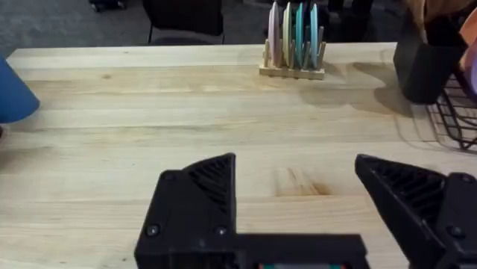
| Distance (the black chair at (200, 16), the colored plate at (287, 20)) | 1211 millimeters |
